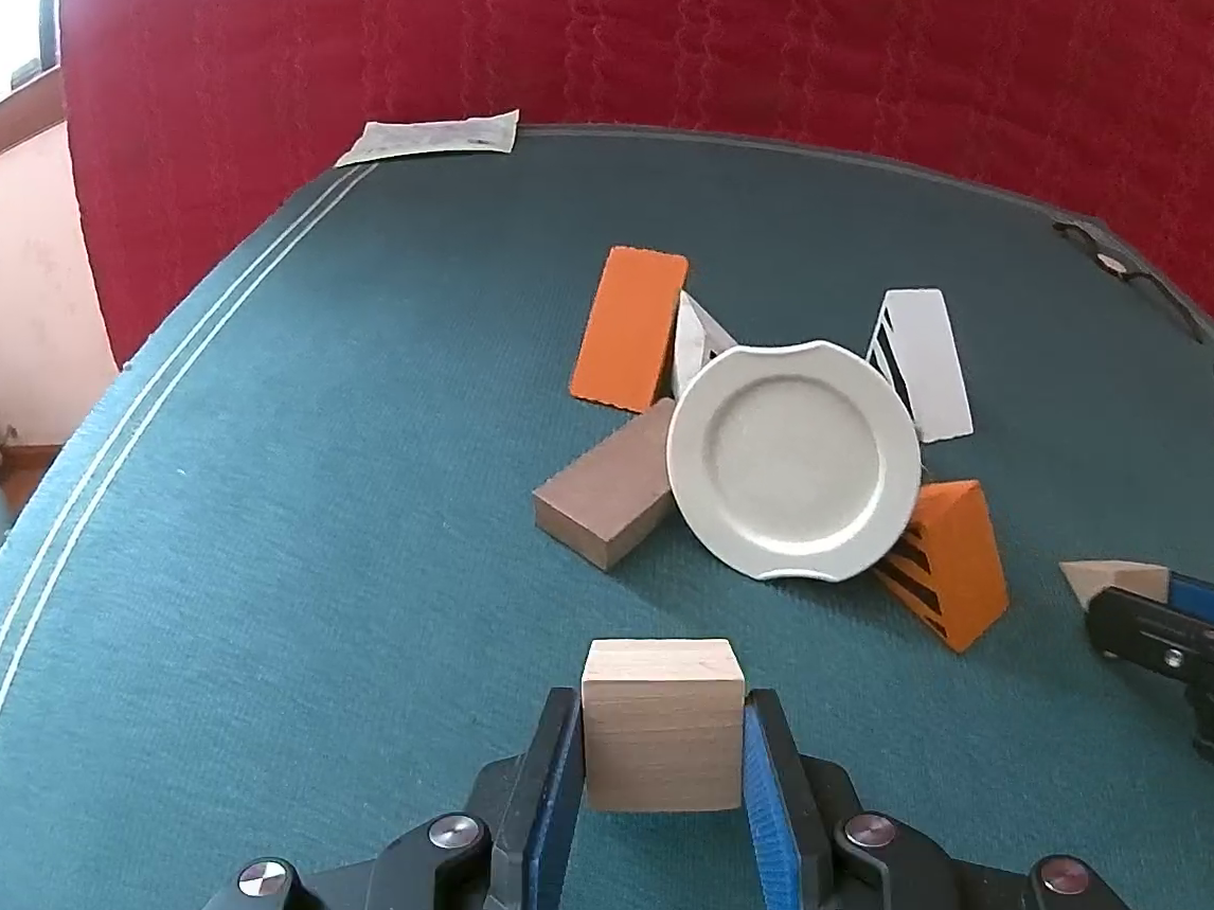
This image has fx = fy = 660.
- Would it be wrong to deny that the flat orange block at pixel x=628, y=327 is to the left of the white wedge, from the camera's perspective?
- Yes
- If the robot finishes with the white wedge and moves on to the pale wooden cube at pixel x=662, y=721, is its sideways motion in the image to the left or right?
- Left
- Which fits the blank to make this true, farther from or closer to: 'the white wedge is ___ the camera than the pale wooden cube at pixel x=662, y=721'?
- Farther from
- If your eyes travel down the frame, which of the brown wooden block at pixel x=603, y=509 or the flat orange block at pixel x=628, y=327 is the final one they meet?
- The brown wooden block
